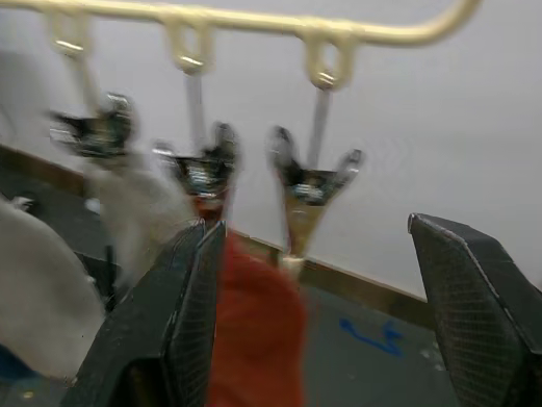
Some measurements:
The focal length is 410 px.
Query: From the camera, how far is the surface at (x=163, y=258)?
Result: 8.2 cm
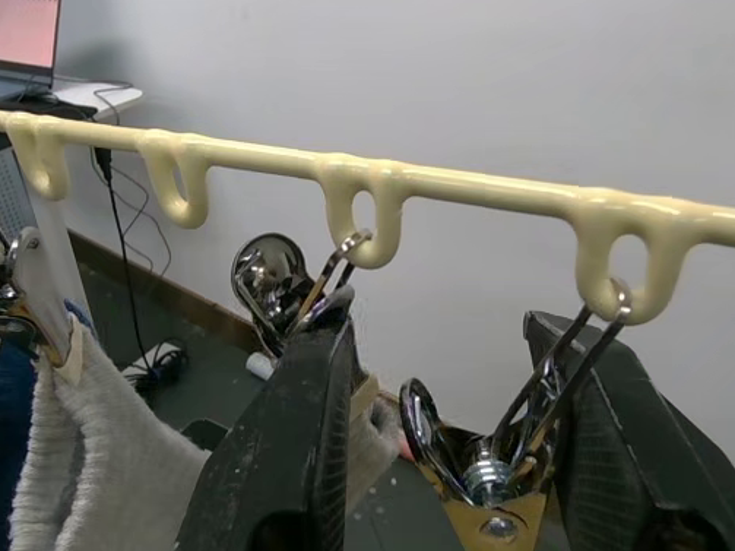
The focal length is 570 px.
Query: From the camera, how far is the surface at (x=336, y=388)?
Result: 7.9 cm
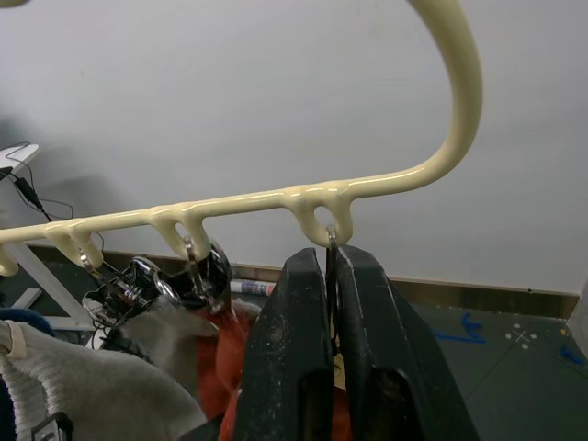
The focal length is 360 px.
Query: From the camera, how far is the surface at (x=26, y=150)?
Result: 93.7 cm
